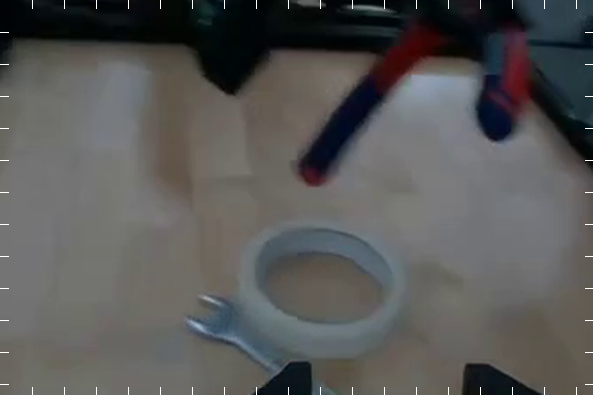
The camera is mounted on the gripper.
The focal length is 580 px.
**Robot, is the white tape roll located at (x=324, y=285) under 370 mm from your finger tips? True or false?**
True

